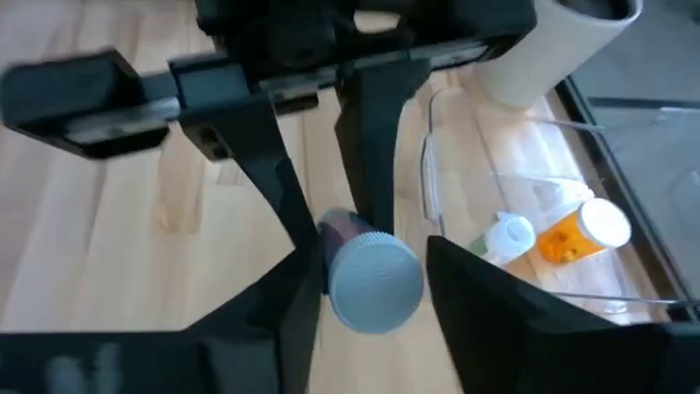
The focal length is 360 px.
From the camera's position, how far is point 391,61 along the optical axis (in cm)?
13.4

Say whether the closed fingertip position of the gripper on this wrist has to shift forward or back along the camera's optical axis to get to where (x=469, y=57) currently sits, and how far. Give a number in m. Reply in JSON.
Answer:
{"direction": "forward", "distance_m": 0.051}

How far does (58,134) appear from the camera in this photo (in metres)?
0.11

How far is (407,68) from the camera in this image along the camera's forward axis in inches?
5.05

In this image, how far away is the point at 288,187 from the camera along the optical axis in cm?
12.7

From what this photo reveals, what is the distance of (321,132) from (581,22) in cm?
27.5

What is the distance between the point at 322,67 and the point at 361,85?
0.069 feet

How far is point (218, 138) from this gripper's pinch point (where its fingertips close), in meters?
0.07

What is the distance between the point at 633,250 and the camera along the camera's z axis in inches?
14.96

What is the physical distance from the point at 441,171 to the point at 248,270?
0.23m

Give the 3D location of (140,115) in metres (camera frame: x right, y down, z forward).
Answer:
(-0.073, -0.028, 0.125)

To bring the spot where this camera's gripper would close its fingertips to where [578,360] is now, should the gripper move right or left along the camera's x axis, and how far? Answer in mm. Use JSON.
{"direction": "right", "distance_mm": 21}

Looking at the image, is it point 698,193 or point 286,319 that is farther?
point 698,193

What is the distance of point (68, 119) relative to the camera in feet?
0.35

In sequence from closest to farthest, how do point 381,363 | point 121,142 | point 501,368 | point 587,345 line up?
1. point 587,345
2. point 501,368
3. point 121,142
4. point 381,363

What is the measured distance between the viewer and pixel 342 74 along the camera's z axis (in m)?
0.14

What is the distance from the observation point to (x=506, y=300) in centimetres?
6.6

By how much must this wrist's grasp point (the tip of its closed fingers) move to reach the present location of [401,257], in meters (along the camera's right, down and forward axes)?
(0.004, -0.001, -0.013)

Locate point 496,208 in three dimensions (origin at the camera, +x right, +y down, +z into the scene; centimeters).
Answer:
(15.9, 1.5, 38.0)

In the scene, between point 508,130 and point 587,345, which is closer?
point 587,345

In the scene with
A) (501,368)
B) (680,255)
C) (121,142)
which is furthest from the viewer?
(680,255)

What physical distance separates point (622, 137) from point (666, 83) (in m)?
2.20

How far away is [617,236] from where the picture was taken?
0.982 feet

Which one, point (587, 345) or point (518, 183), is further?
point (518, 183)

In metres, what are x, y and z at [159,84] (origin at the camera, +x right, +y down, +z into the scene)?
(-0.066, -0.039, 0.125)

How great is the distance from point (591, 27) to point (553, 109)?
14.4 cm
